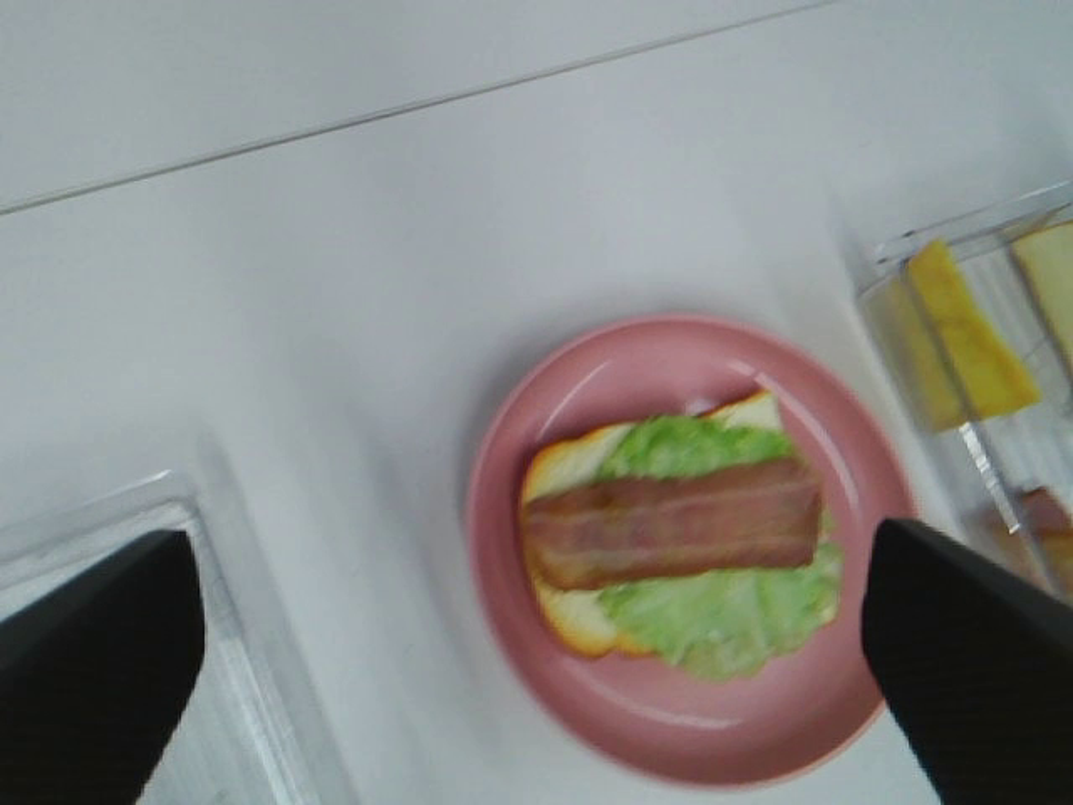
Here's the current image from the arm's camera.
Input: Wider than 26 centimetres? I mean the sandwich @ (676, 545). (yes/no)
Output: No.
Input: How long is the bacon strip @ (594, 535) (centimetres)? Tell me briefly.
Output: The estimate for the length of the bacon strip @ (594, 535) is 13.5 centimetres.
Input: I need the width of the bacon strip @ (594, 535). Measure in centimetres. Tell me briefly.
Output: The bacon strip @ (594, 535) measures 4.0 centimetres across.
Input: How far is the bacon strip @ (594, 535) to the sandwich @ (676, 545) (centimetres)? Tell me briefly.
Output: The segment joining the bacon strip @ (594, 535) and the sandwich @ (676, 545) has a length of 3.7 centimetres.
